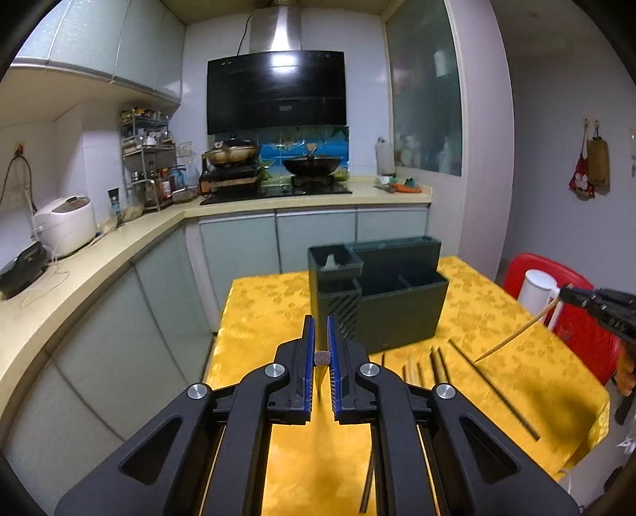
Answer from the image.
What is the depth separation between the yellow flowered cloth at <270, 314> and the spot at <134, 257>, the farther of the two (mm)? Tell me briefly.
Roughly 148 mm.
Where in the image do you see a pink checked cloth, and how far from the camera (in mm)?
I can't answer that: there isn't a pink checked cloth in the photo.
